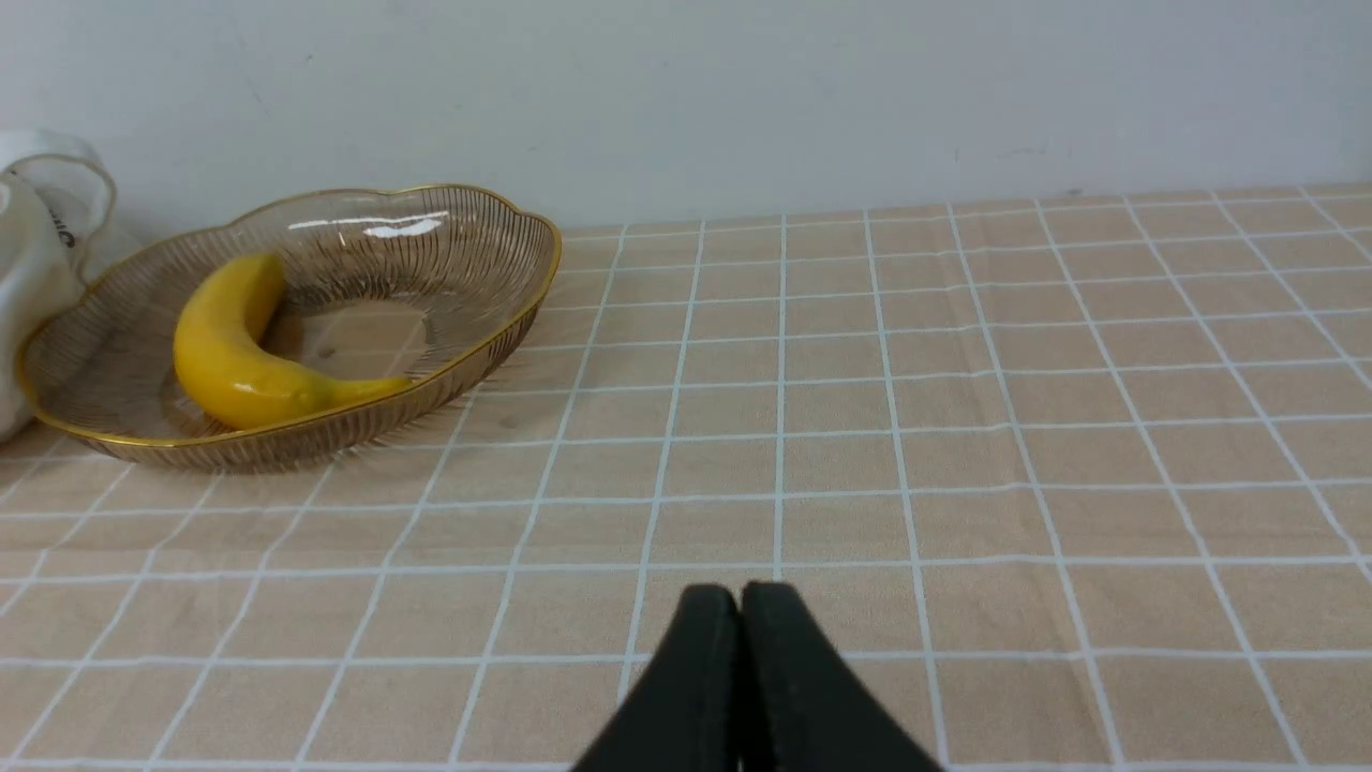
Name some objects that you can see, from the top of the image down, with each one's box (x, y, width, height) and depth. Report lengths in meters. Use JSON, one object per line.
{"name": "white plastic jug", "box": [0, 130, 137, 312], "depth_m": 0.487}
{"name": "brown glass bowl", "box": [16, 184, 546, 286], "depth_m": 0.544}
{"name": "yellow banana", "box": [174, 253, 235, 176], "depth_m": 0.427}

